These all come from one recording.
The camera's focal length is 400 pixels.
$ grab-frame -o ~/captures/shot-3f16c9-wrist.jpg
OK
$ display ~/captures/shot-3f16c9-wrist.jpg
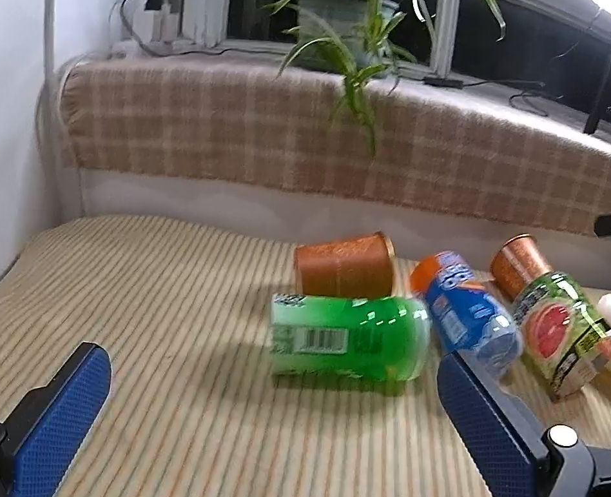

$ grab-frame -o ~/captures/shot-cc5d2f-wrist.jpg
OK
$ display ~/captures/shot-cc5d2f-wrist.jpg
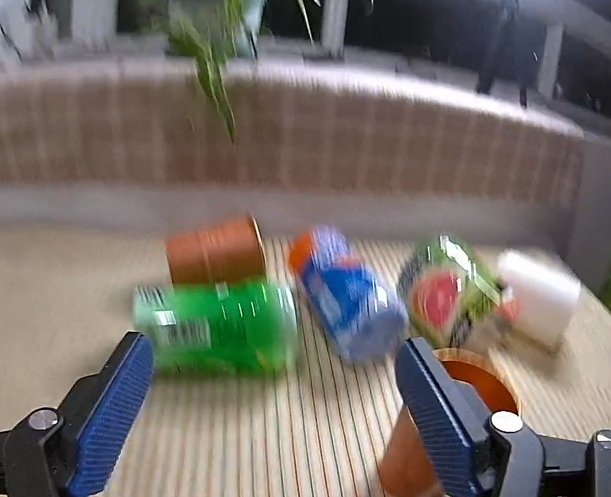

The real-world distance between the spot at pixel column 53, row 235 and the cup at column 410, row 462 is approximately 455 mm.
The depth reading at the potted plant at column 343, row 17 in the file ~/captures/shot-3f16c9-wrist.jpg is 467 mm.
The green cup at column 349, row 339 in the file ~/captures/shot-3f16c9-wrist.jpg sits 276 mm from the camera.
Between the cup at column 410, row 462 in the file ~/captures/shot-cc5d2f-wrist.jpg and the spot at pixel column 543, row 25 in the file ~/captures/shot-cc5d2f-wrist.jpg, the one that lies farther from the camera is the spot at pixel column 543, row 25 in the file ~/captures/shot-cc5d2f-wrist.jpg.
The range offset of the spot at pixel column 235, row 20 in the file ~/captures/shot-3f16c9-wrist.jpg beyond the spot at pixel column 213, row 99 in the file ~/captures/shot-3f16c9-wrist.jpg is 645 mm.
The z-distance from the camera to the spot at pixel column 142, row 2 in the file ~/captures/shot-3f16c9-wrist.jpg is 533 mm.
